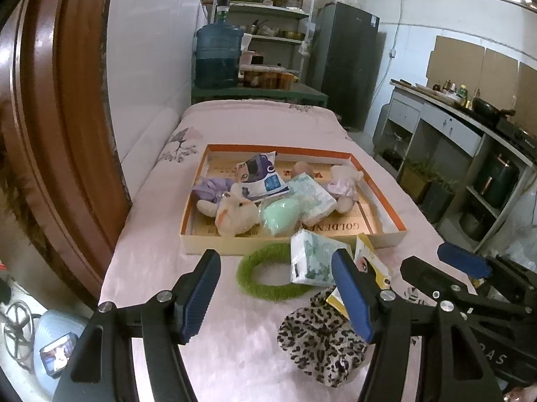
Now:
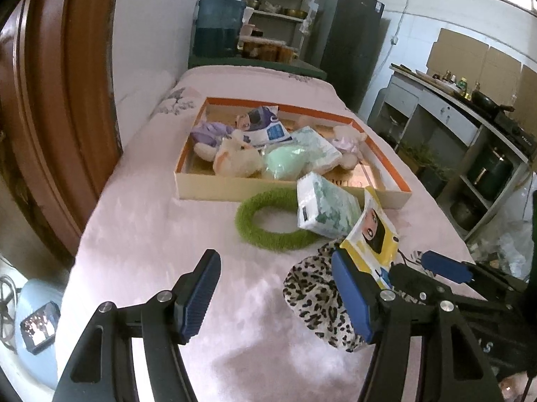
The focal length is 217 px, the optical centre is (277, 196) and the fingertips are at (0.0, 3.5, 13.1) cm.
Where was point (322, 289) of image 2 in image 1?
[310, 337]
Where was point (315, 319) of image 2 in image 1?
[303, 361]
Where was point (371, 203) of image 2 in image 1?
[362, 251]
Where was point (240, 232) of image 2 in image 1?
[241, 284]
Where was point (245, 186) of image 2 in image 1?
[244, 242]
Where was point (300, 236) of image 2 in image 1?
[294, 288]
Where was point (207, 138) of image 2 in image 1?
[208, 194]
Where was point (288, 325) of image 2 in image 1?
[282, 364]
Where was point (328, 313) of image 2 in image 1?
[316, 355]
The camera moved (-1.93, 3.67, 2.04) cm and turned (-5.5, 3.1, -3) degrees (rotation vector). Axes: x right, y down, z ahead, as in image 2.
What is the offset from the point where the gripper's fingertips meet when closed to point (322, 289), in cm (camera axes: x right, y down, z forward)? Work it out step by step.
In image 1: (310, 337)
Lens distortion: significant, but it mostly cancels in the depth
With the camera's turn undone = (310, 337) rotated by (5.5, -3.1, 3) degrees = (290, 309)
Shift in x = 290 - 322 = -32 px
Pixels from centre = 290 - 277 = 13 px
Depth = (focal length * move right - pixels from centre * move ahead) / shift = (217 * (-1.93) - 13 * 2.04) / (-32) = (-418.81 - 26.52) / (-32) = -445.33 / (-32) = 13.9 cm
Right of the camera ≈ 3.1 cm
Down from the camera ≈ 6.5 cm
Offset = (right, down, depth) - fingertips = (3.1, 6.5, 13.9) - (0.0, 3.5, 13.1) = (3.1, 3.0, 0.8) cm
Would closing now pinch that exact spot? no
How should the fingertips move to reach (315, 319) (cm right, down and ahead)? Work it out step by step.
In image 1: (303, 361)
Lens distortion: significant, but it mostly cancels in the depth
With the camera's turn undone = (303, 361) rotated by (5.5, -3.1, 3) degrees = (282, 330)
Shift in x = 282 - 315 = -33 px
Pixels from centre = 282 - 277 = 5 px
Depth = (focal length * move right - pixels from centre * move ahead) / shift = (217 * (-1.93) - 5 * 2.04) / (-33) = (-418.81 - 10.2) / (-33) = -429.01 / (-33) = 13.0 cm
Right of the camera ≈ 2.6 cm
Down from the camera ≈ 8.5 cm
Offset = (right, down, depth) - fingertips = (2.6, 8.5, 13.0) - (0.0, 3.5, 13.1) = (2.6, 5.0, -0.1) cm
Would closing now pinch that exact spot? no
